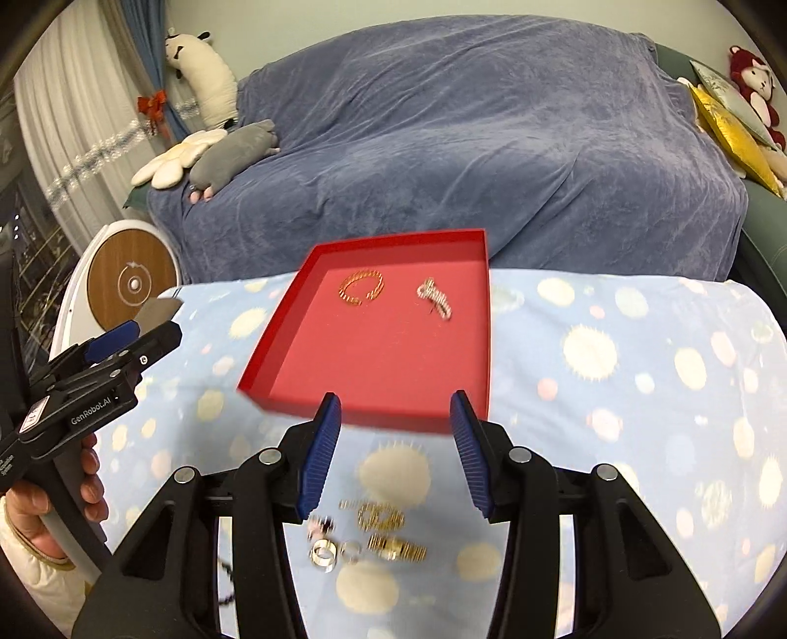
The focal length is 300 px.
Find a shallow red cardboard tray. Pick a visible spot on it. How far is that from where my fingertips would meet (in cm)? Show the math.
Where the fingertips would meet: at (396, 402), depth ≈ 12.9 cm
Shallow red cardboard tray: at (374, 354), depth ≈ 32.8 cm
Ahead = object depth - fingertip depth = 32.8 - 12.9 = 19.9 cm
Right of the fingertips ≈ -2.2 cm
Down from the fingertips ≈ 0.1 cm
Straight-line distance = sqrt(ahead^2 + right^2 + down^2) = sqrt(19.9^2 + (-2.2)^2 + 0.1^2) = 20.0 cm
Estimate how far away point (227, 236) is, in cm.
95.7
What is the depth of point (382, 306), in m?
0.375
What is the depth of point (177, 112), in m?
1.080
